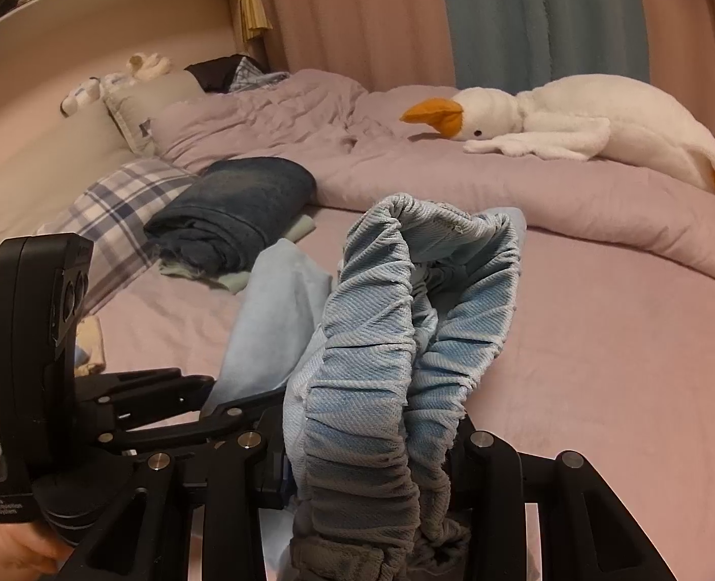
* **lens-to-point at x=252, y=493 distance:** 6.2 cm.
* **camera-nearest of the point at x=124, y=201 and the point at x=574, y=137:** The point at x=574, y=137.
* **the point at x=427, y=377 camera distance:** 8.9 cm.
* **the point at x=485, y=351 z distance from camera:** 8.8 cm.
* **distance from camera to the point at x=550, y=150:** 38.5 cm.
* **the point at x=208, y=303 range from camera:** 35.7 cm.
